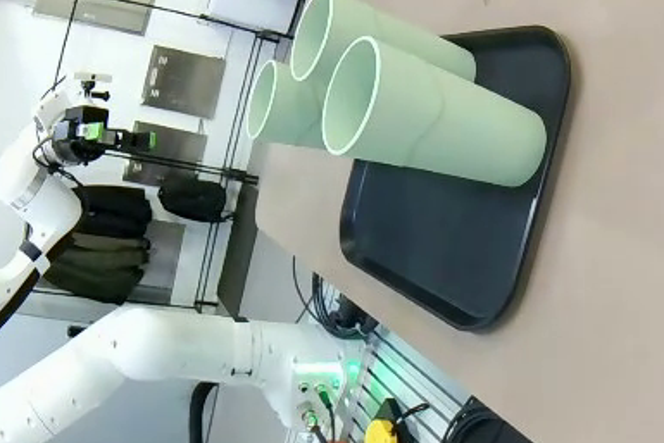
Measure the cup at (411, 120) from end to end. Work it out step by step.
Actual span: about 17.3 cm
Edge pixels: (330, 86), (535, 172)
Apparent span = sqrt((535 - 330)^2 + (172 - 86)^2) = 222 px
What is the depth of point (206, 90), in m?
4.113
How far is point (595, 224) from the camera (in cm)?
41.4
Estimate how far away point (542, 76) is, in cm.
47.6
